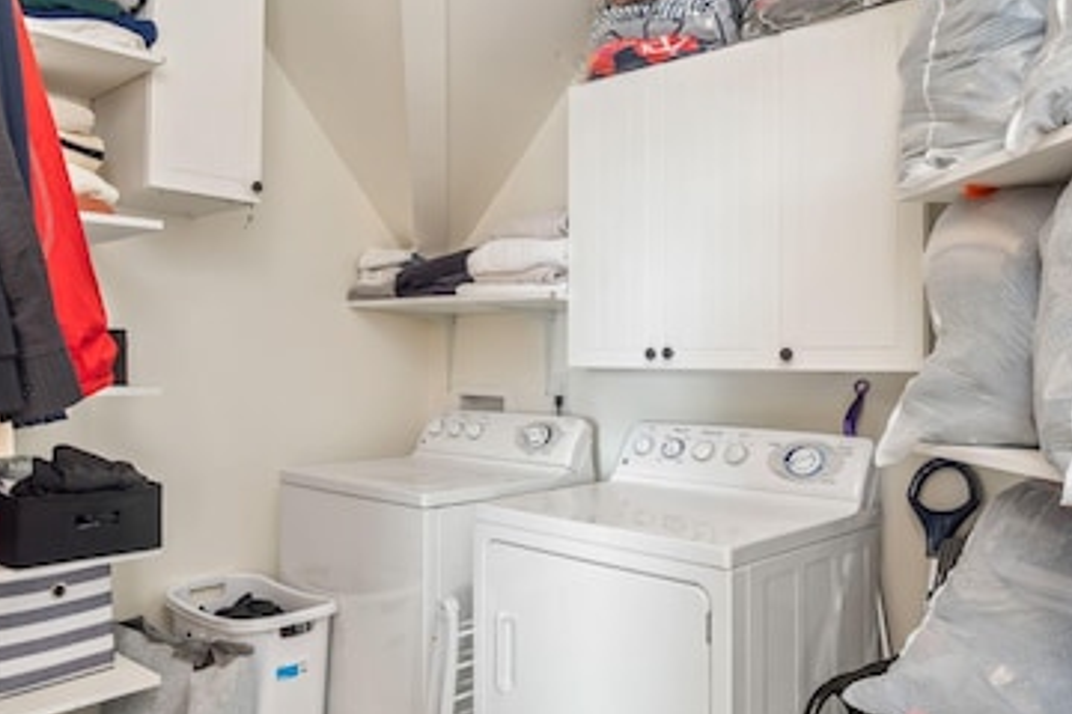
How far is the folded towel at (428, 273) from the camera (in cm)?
257.6
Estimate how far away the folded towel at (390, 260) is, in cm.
282.0
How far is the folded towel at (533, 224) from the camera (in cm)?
239.4
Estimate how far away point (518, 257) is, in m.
2.344
